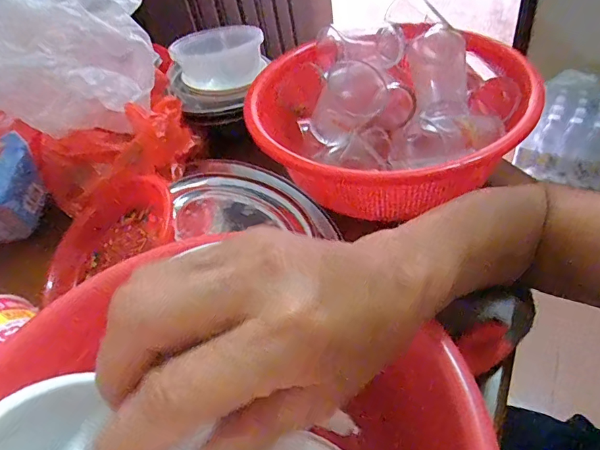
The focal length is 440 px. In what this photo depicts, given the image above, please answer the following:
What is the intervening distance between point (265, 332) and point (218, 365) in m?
0.02

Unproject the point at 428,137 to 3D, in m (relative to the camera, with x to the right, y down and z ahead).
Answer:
(0.129, -0.088, 0.434)

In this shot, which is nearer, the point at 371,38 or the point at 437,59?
the point at 437,59

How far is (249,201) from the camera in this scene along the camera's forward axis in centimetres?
46.2

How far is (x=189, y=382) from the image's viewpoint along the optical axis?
0.436 feet

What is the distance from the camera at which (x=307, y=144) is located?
1.613 ft

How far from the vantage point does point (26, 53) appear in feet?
1.40

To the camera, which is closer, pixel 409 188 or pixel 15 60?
pixel 409 188

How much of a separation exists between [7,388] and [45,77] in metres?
0.29

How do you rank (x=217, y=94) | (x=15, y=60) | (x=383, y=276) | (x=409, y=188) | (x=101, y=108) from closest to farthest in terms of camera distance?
1. (x=383, y=276)
2. (x=409, y=188)
3. (x=15, y=60)
4. (x=101, y=108)
5. (x=217, y=94)

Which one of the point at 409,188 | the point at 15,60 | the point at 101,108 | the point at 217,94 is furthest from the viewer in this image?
the point at 217,94

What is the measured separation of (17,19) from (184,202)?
0.715 feet

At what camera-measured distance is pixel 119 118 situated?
48.2cm

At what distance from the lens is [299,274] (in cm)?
15.4

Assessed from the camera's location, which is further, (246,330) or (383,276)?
(383,276)

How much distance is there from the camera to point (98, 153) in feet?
1.58

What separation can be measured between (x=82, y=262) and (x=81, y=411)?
0.34m

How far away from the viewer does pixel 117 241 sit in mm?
463

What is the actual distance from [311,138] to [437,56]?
0.16m

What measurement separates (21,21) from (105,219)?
195mm

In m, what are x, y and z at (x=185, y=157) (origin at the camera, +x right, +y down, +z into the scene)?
(-0.135, -0.081, 0.543)

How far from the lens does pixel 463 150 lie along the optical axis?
423mm

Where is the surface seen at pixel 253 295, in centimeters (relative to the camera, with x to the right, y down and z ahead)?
(-1.5, 2.3, 14.7)
